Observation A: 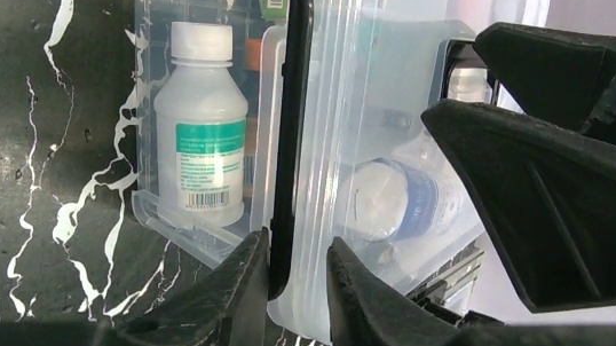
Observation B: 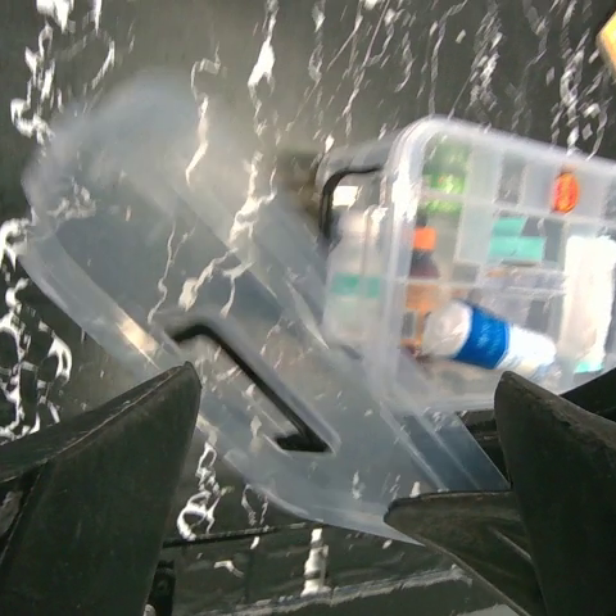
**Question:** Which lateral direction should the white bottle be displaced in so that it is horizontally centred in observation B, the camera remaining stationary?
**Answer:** left

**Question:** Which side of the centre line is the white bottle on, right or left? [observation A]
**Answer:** left

